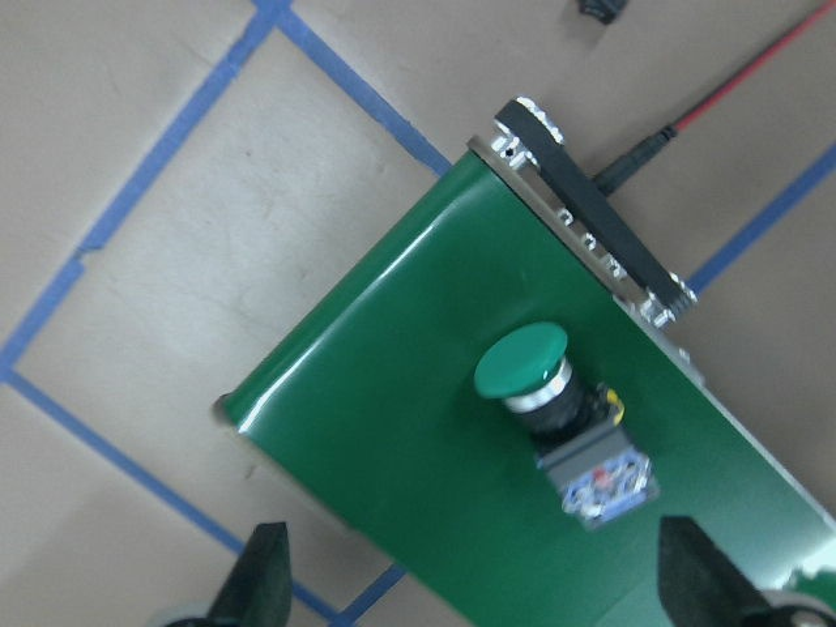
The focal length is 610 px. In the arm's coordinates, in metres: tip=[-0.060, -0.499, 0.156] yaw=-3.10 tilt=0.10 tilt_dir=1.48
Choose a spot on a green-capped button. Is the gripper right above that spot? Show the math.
Green-capped button: at (524, 359)
Where the gripper would land: (455, 408)
Offset right in the picture ≈ 0.027 m
Offset up in the picture ≈ 0.024 m
Picture right, in the arm's axes = (cos(yaw), sin(yaw)) = (cos(-3.10), sin(-3.10)) = (-0.999, -0.042)
Picture up, in the arm's axes = (-sin(yaw), cos(yaw)) = (0.042, -0.999)
Move = offset right × picture right + offset up × picture up = 0.027 × (-0.999, -0.042) + 0.024 × (0.042, -0.999) = (-0.026, -0.025) m
Goal = tip + move = (-0.060, -0.499) + (-0.026, -0.025) = (-0.086, -0.524) m
Distance to move = √((-0.026)² + (-0.025)²) = 0.036 m
Lined up (within 0.02 m)? 0.036 ≥ 0.02, so no
